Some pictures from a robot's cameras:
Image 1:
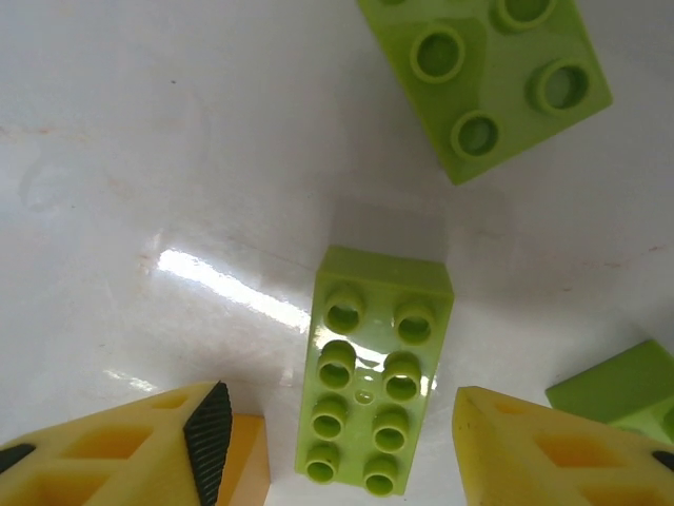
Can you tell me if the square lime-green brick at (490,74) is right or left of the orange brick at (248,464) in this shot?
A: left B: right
B: right
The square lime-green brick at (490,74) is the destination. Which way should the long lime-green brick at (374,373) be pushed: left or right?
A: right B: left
A: right
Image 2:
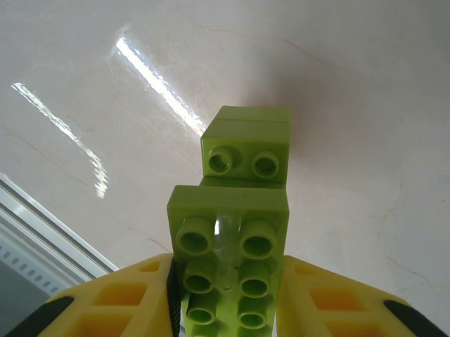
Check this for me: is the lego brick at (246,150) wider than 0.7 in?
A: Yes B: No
A: Yes
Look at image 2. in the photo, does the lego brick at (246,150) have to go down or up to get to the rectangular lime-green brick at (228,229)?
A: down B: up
A: down
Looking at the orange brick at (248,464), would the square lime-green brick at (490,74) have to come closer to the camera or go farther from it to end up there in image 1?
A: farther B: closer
A: farther
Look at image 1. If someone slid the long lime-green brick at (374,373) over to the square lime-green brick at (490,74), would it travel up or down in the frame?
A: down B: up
B: up
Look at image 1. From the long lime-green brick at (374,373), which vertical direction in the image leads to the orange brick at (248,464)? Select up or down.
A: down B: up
A: down
